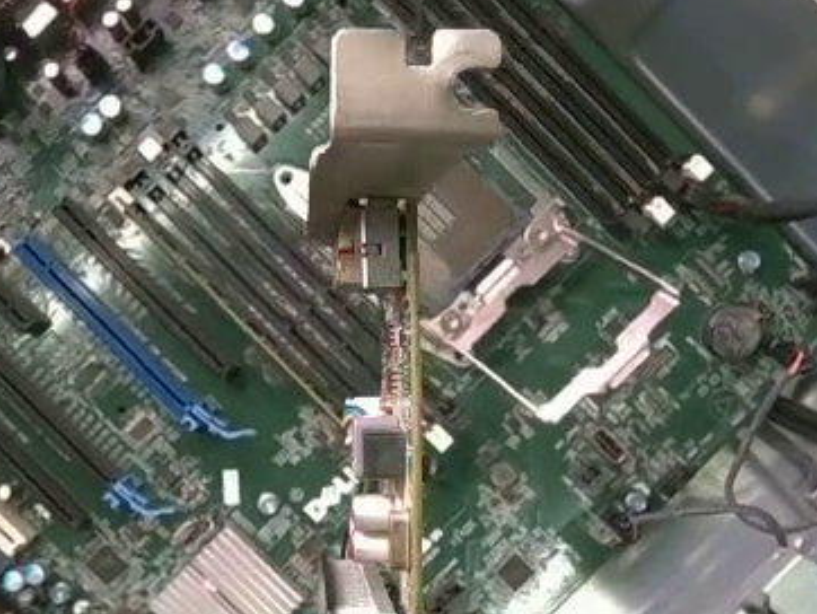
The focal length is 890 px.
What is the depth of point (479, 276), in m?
0.34
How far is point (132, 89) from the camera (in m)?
0.34
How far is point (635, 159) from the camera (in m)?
0.33
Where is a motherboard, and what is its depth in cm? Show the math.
Location: (93, 384)
Endpoints: (14, 48), (559, 607)
Size in the image = √((559 − 14)² + (607 − 48)²) = 781 px
Actual size ≈ 29.7 cm
Distance = focal length × actual size / size in the image = 890 × 29.7 / 781 = 33.8 cm
